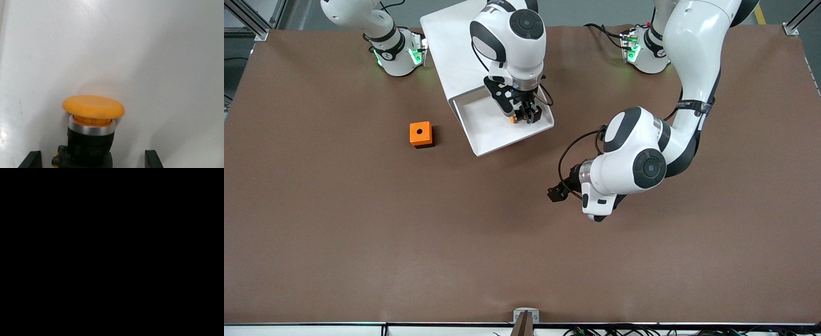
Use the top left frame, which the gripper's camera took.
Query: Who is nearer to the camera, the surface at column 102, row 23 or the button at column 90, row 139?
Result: button at column 90, row 139
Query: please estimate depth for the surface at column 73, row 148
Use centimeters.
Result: 12.9
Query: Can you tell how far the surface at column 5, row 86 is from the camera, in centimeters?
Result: 15.1
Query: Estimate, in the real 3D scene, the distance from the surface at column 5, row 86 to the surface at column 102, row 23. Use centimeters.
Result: 8.1
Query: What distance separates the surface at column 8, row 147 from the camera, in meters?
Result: 0.156
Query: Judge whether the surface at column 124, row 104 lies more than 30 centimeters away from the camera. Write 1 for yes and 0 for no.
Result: 0
